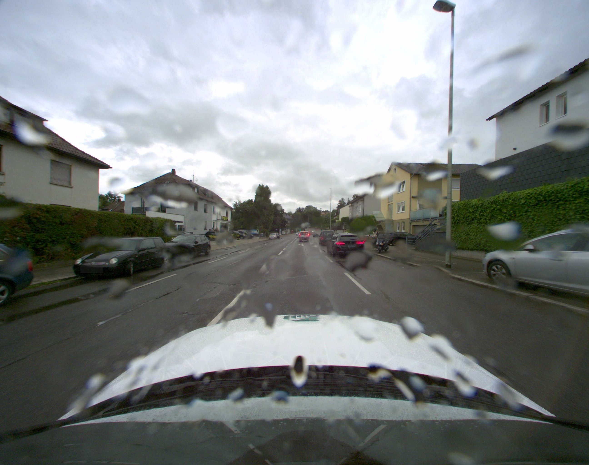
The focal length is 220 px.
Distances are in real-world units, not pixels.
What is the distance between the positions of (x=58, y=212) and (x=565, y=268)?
15.9 metres

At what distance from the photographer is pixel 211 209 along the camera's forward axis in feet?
128

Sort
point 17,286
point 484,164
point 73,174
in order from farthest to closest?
point 73,174 > point 484,164 > point 17,286

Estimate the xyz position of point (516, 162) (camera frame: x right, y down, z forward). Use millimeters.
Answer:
(9382, -2928, 9493)

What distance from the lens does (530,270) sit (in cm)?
505

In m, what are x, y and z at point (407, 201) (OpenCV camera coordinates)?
(14.13, -3.87, 28.52)

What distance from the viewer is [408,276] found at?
739cm

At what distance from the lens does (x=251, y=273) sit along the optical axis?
8.41 meters

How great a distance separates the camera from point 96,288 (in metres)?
7.22

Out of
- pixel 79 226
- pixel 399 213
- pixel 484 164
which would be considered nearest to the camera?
pixel 79 226

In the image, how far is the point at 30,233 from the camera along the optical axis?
27.2 ft

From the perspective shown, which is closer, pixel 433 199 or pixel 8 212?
pixel 8 212

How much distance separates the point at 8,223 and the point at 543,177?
63.2 ft

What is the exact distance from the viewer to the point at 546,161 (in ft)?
27.2

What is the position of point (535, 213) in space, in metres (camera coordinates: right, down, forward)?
(8.57, -0.65, 7.98)

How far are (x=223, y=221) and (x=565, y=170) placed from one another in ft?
147

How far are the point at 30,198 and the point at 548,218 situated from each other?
25129 millimetres

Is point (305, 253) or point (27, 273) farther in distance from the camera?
point (305, 253)

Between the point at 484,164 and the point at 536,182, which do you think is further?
the point at 484,164

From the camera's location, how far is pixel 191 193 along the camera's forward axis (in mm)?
33140

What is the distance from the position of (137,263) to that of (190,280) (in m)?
2.87

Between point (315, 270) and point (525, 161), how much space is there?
9.74 meters

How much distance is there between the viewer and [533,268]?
499cm
